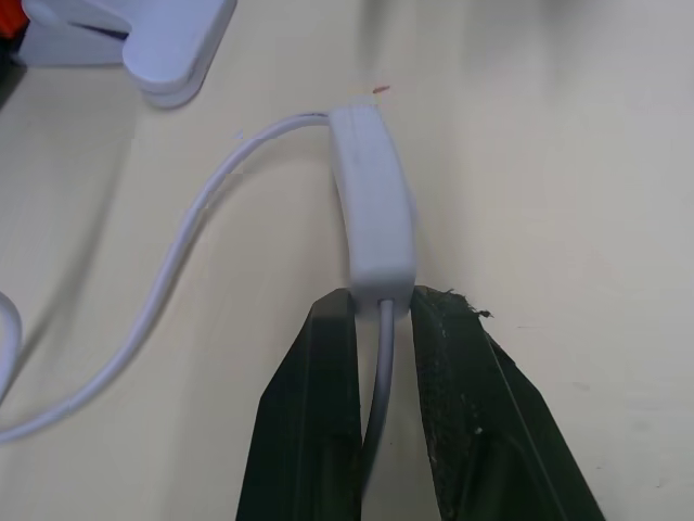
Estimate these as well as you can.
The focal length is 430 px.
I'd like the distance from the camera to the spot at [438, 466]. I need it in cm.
Roughly 7.6 cm.
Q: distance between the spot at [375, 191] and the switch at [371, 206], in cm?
Roughly 0.4 cm.
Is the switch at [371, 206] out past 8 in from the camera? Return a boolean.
False
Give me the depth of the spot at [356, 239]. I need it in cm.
Roughly 8.9 cm.
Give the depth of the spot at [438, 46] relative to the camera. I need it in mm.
Roughly 165 mm.
